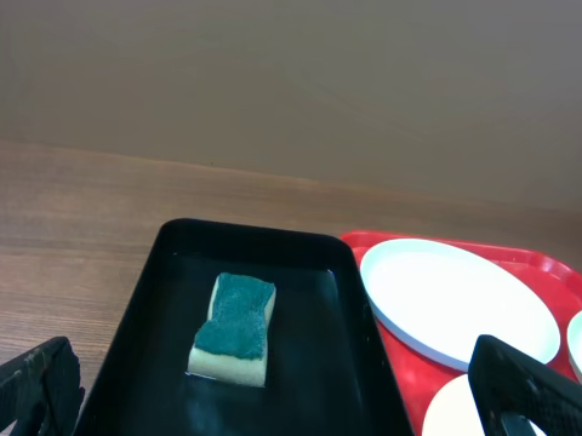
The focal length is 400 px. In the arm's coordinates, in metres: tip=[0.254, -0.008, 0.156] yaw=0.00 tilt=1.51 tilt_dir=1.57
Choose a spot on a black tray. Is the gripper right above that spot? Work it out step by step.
Black tray: pixel (135, 327)
Where the gripper would land: below the picture
Error right in the picture: about -0.080 m
Error up in the picture: about 0.144 m
Picture right, in the arm's axes = (cos(yaw), sin(yaw)) = (cos(0.00), sin(0.00)) = (1.000, 0.000)
Picture up, in the arm's axes = (-sin(yaw), cos(yaw)) = (0.000, 1.000)
Move = error right * picture right + error up * picture up = -0.080 * (1.000, 0.000) + 0.144 * (0.000, 1.000) = (-0.080, 0.144) m
Target = tip + move = (0.254, -0.008) + (-0.080, 0.144) = (0.174, 0.136) m
Distance to move = sqrt((-0.080)^2 + 0.144^2) = 0.165 m
Lined up (within 0.02 m)? 0.165 >= 0.02, so no
